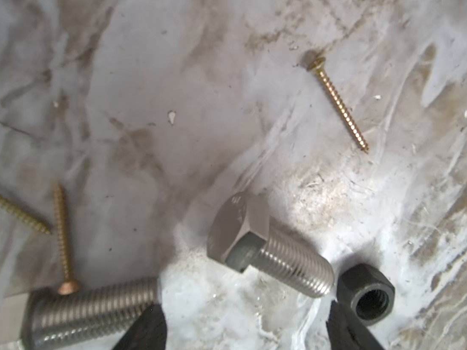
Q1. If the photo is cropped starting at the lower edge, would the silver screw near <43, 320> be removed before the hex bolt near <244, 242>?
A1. yes

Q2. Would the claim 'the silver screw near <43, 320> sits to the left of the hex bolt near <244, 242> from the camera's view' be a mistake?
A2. no

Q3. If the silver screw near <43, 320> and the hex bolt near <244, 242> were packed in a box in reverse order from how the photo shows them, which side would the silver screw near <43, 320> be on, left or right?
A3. right

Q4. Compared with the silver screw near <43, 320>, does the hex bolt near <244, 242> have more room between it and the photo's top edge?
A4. no

